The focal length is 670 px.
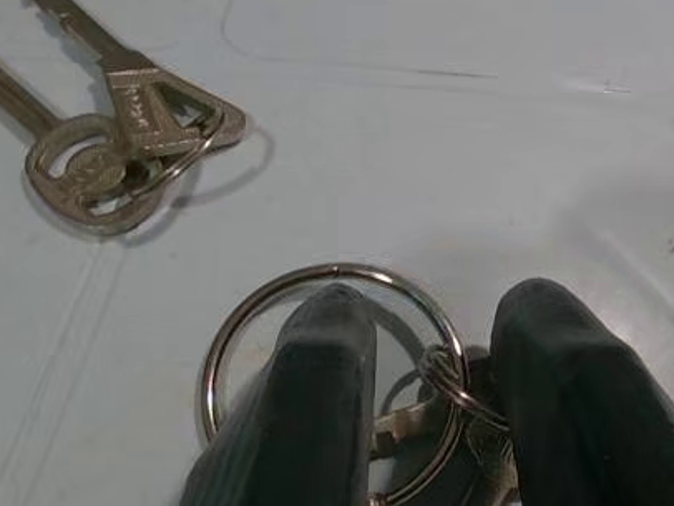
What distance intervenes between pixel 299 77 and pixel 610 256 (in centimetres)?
7.3

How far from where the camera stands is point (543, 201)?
130 mm

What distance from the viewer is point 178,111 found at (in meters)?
0.139

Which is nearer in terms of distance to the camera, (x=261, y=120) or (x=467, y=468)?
(x=467, y=468)

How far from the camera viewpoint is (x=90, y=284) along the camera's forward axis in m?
0.119

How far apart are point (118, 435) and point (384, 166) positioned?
2.65 inches

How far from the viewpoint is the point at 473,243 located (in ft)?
0.405

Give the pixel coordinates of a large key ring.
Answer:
(244, 337)

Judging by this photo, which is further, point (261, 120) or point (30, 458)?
point (261, 120)

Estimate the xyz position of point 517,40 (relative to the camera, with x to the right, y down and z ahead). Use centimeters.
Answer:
(4.1, -4.8, 15.3)

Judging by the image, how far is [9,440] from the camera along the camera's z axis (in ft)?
0.350

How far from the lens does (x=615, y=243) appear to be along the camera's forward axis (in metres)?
0.125

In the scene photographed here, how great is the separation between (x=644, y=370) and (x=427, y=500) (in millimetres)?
45

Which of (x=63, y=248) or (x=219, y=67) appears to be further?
(x=219, y=67)

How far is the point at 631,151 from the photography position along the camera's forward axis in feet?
0.451

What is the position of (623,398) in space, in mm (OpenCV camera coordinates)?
(28, 15, 65)

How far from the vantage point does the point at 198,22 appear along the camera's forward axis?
5.90 inches

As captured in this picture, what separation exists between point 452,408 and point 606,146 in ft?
0.224
